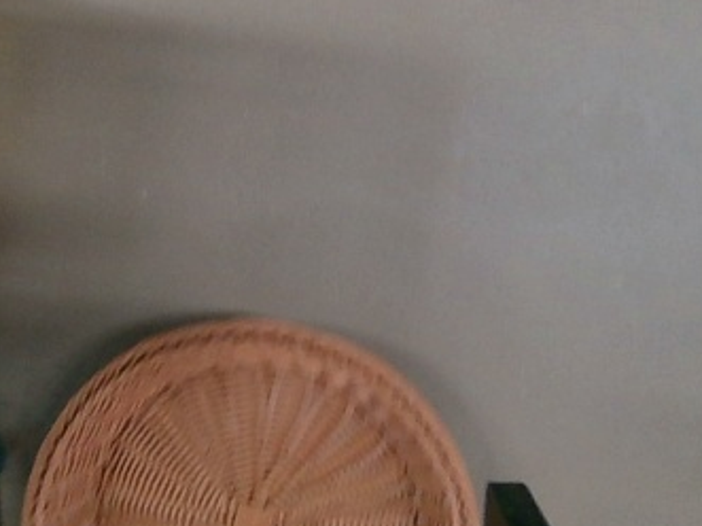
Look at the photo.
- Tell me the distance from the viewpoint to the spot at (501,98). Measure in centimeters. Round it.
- Around 55 cm.
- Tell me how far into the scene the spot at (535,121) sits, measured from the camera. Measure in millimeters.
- Around 553 mm.
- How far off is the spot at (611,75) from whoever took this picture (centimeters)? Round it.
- Around 55 cm.
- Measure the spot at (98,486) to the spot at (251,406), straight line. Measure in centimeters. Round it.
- Around 12 cm.
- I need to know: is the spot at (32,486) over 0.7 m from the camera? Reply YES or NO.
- NO.
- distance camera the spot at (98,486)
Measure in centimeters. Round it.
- Around 56 cm.
